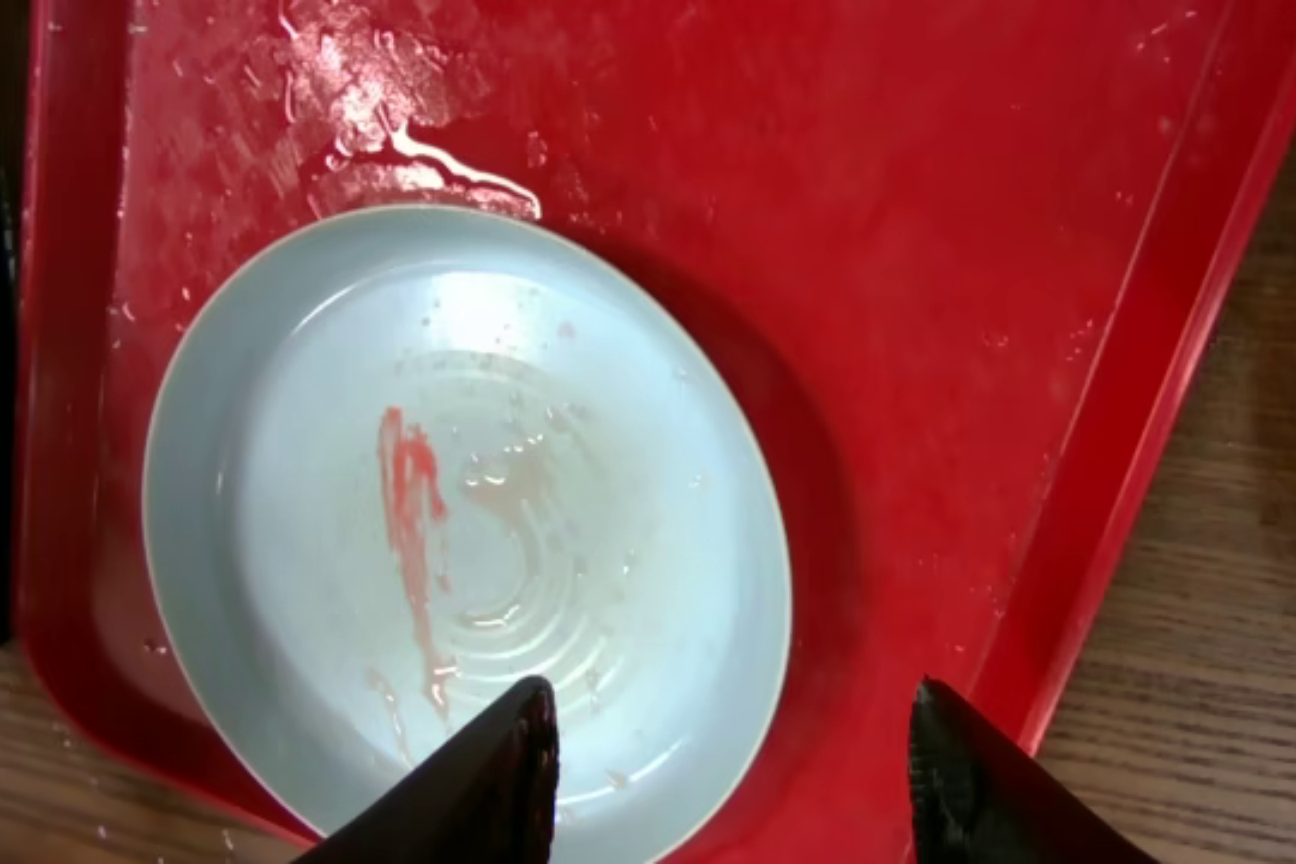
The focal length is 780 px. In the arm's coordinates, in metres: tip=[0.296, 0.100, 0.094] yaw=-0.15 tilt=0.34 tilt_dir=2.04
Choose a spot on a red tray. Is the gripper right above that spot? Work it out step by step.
Red tray: pixel (922, 195)
Where the gripper would land: (817, 506)
Gap right in the image ~ 0.023 m
Gap up in the image ~ 0.074 m
Image right, in the arm's axes = (cos(yaw), sin(yaw)) = (cos(-0.15), sin(-0.15)) = (0.989, -0.149)
Image up, in the arm's axes = (-sin(yaw), cos(yaw)) = (0.149, 0.989)
Move = gap right * image right + gap up * image up = 0.023 * (0.989, -0.149) + 0.074 * (0.149, 0.989) = (0.034, 0.070) m
New position = tip + move = (0.296, 0.100) + (0.034, 0.070) = (0.330, 0.170) m
Distance to move = sqrt(0.034**2 + 0.070**2) = 0.078 m
Lined up (within 0.02 m)? 0.078 >= 0.02, so no
